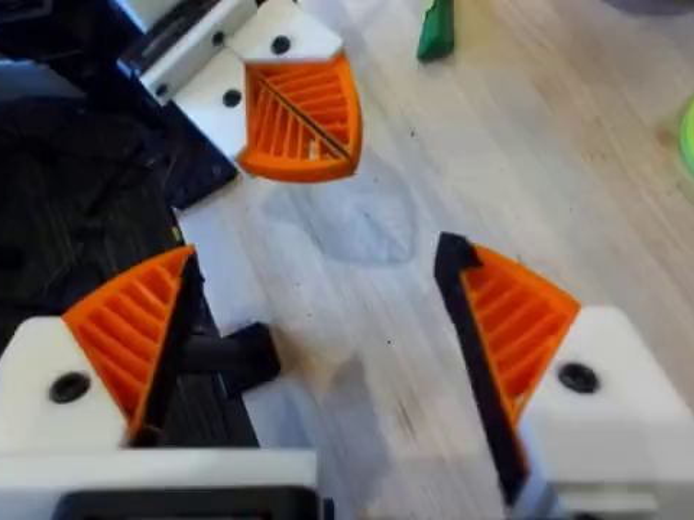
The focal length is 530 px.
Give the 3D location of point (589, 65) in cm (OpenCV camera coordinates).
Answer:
(19.5, -15.8, 44.0)

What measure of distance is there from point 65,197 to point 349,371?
1.450 meters

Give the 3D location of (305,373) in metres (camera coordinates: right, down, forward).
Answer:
(-0.034, 0.091, 0.425)

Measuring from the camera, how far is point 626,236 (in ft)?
1.300

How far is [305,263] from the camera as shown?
45.1cm

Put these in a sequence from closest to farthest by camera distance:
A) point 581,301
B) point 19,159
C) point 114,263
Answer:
point 581,301
point 114,263
point 19,159

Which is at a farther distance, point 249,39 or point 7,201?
point 7,201

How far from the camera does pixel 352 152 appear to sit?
0.856 feet

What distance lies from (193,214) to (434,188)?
0.225 meters

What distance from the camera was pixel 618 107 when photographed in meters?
0.424

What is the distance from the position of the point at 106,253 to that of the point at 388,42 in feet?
4.027

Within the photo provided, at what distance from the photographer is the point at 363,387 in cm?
41.1

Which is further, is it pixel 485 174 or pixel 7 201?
pixel 7 201

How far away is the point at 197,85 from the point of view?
0.928 ft

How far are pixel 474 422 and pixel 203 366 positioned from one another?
199 millimetres

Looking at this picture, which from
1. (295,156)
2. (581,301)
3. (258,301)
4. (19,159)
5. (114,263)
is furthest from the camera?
(19,159)

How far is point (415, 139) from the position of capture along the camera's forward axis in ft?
1.503

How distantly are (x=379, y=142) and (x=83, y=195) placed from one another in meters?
1.354

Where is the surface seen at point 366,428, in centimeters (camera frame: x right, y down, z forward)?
(1.4, 12.7, 40.1)

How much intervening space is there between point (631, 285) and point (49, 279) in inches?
60.67

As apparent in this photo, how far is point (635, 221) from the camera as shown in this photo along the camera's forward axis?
398 mm

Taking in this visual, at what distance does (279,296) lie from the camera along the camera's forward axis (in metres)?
0.448
